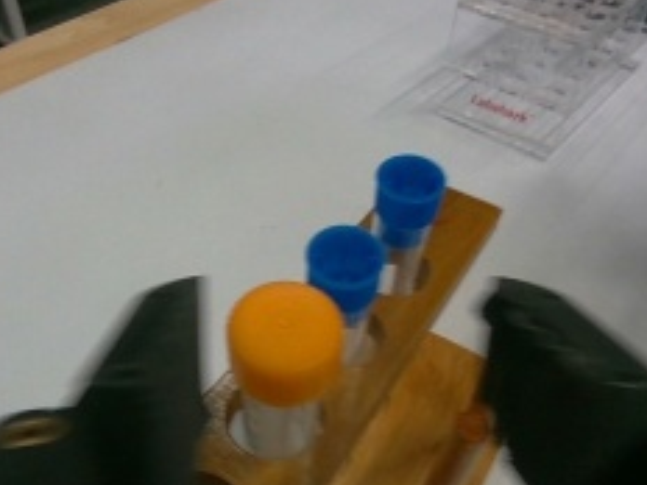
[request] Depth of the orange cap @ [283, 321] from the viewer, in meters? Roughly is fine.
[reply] roughly 0.11 meters
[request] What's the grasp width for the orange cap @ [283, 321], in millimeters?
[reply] roughly 19 millimeters
